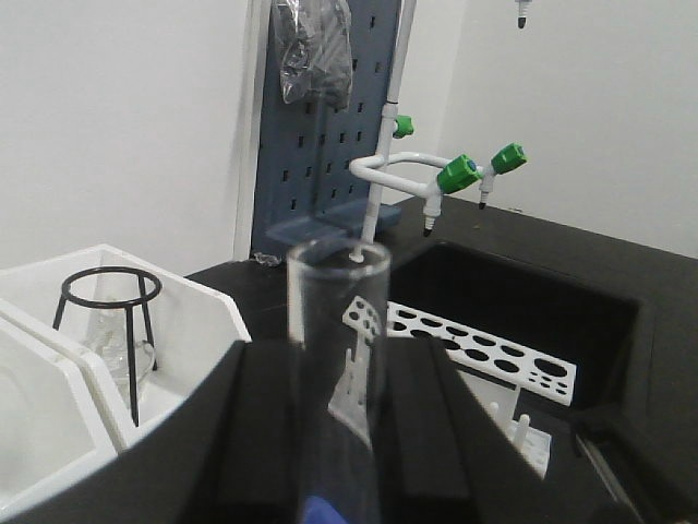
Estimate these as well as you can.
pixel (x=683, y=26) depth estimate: 122.1 centimetres
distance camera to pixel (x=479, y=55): 146.9 centimetres
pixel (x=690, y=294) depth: 106.1 centimetres
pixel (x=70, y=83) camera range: 58.5 centimetres
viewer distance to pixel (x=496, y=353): 53.0 centimetres
